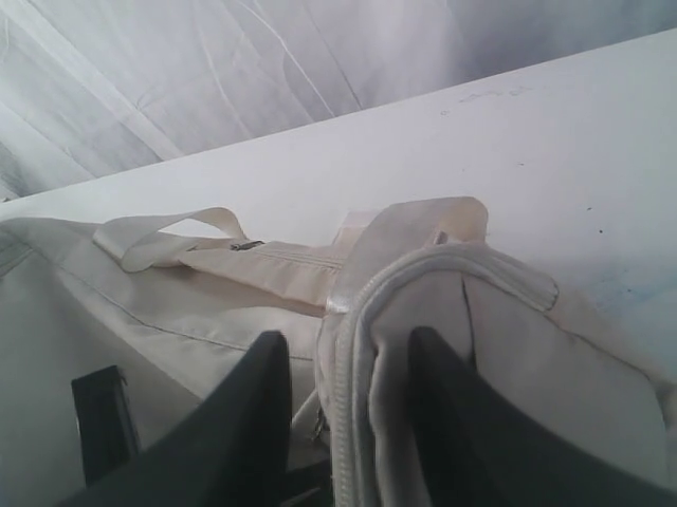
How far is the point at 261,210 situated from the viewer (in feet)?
2.010

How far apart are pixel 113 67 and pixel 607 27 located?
27.30 inches

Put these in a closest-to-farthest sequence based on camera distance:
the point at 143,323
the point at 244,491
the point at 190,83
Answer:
the point at 244,491
the point at 143,323
the point at 190,83

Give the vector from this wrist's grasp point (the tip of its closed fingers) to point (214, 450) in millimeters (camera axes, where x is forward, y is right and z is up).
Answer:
(-47, -19, 3)

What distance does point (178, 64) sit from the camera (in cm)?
78.5

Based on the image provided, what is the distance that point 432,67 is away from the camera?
655 mm

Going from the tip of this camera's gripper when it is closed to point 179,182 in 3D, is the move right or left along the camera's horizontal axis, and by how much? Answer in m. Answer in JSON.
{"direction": "left", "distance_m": 0.234}

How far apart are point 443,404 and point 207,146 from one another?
0.897m

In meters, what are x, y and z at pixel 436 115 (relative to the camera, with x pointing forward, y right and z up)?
(0.566, 0.107, 0.127)

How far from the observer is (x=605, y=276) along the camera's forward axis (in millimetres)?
356

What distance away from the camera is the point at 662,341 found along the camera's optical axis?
0.313 m

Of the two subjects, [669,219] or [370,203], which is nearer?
[669,219]

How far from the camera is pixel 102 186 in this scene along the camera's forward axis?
0.906 m

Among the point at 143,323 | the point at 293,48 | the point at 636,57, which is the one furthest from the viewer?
the point at 293,48

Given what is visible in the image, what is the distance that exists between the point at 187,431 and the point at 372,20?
0.625m

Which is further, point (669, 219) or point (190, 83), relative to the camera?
point (190, 83)

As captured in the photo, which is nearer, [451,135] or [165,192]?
[451,135]

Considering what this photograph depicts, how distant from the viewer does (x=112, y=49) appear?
79.5 centimetres

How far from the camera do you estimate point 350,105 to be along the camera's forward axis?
29.78 inches

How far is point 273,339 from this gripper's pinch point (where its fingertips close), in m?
0.020

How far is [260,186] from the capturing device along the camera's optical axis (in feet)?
2.129

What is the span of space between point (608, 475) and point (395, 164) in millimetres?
495

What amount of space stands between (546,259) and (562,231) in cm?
2.7

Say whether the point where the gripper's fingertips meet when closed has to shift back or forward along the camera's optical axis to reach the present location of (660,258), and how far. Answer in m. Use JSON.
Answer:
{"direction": "forward", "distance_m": 0.225}

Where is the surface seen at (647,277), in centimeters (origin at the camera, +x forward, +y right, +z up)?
(34.1, 20.1, -2.9)

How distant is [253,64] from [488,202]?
444 millimetres

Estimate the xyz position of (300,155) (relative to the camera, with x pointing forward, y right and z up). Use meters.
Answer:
(0.650, -0.046, 0.096)
